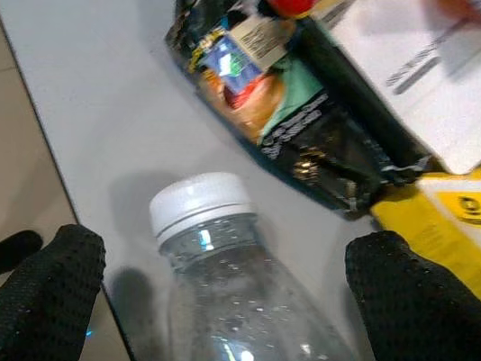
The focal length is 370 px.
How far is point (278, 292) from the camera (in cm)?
10.1
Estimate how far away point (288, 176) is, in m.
0.14
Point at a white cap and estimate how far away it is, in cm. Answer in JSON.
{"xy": [201, 198], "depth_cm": 9.8}
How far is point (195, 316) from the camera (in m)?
0.10
